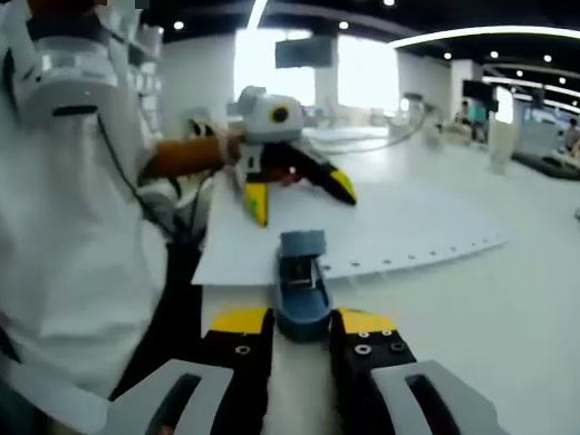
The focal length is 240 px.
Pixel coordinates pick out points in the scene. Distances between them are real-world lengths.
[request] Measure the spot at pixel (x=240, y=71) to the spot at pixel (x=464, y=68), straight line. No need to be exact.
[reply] Estimated: 5.3 metres.
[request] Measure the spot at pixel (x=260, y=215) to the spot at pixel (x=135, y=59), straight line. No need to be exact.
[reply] Estimated: 3.6 metres.
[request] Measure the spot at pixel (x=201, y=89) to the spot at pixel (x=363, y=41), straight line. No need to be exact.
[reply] Estimated: 3.5 metres.
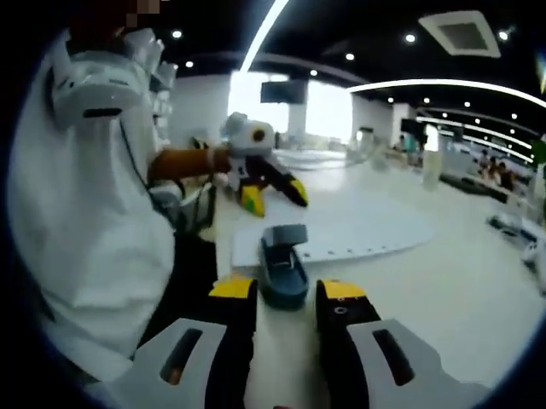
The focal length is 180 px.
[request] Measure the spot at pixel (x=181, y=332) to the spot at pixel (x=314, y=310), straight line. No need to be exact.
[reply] Estimated: 0.1 metres.
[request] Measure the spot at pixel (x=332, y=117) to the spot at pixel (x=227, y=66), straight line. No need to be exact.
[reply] Estimated: 3.3 metres.
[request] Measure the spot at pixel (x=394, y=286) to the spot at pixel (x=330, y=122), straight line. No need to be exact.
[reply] Estimated: 5.4 metres.
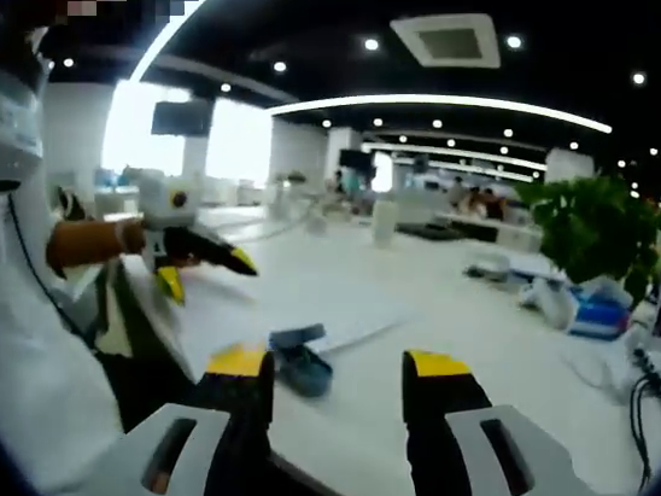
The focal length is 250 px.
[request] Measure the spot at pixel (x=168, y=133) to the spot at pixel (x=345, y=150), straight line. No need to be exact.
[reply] Estimated: 3.2 metres.
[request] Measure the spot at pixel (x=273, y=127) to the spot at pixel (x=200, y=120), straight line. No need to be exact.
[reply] Estimated: 3.6 metres.
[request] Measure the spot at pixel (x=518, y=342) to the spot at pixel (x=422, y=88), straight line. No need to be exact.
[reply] Estimated: 4.5 metres.
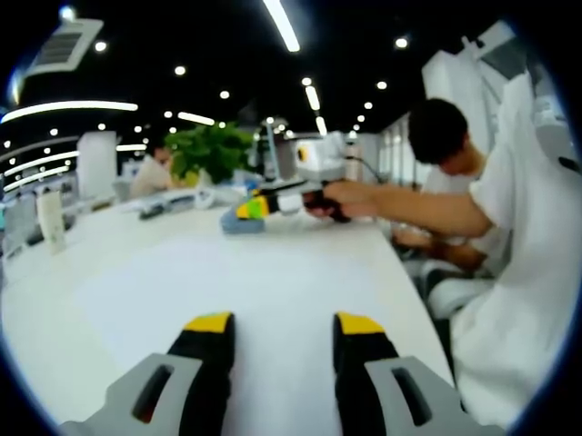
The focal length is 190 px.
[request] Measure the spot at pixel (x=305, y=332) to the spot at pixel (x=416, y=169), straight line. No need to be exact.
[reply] Estimated: 4.8 metres.
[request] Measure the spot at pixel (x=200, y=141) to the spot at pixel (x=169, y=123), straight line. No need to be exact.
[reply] Estimated: 5.6 metres.
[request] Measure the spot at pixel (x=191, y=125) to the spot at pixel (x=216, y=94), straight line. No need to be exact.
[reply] Estimated: 1.6 metres.
